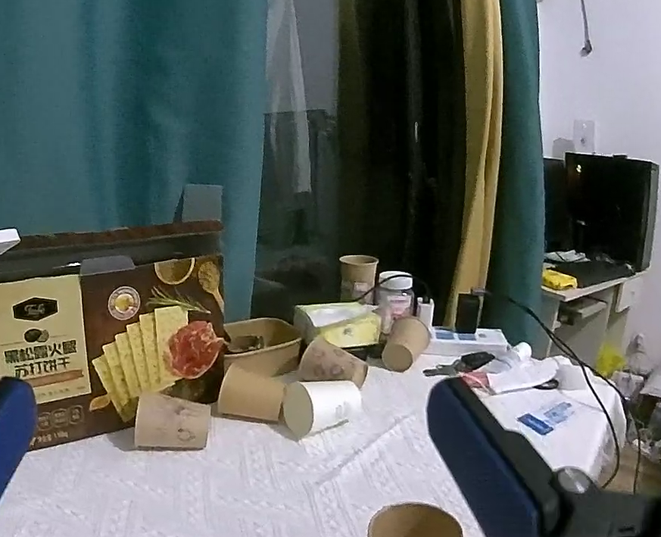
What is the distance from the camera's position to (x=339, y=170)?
156.4cm

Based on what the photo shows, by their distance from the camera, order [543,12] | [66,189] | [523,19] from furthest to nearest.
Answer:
[543,12]
[523,19]
[66,189]

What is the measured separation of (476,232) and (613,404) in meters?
0.700

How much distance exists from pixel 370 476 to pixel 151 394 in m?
0.281

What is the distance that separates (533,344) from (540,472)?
140.9cm

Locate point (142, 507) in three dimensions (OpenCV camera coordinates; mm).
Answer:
(-182, 254, 408)

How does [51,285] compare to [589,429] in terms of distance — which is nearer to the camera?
[51,285]

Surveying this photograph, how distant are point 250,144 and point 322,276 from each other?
0.893 m

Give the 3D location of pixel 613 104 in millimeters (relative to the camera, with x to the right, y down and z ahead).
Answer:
(1450, -755, 1890)

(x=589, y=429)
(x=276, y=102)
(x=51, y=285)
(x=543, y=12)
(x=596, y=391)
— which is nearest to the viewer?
(x=51, y=285)

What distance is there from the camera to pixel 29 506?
0.362 metres

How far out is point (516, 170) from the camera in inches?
49.80

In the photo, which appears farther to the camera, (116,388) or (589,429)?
(589,429)

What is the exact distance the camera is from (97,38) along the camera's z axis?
526 mm

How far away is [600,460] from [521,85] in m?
1.042

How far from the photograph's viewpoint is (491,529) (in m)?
0.083

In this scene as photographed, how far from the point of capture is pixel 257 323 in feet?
2.687

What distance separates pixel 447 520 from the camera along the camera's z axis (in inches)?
13.12

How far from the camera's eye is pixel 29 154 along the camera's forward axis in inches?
19.23

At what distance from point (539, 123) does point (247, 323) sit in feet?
3.384

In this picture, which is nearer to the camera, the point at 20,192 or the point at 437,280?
the point at 20,192

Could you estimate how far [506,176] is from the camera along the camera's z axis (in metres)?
1.288

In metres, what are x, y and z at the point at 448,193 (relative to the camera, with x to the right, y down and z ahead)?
(0.360, -0.218, 1.355)
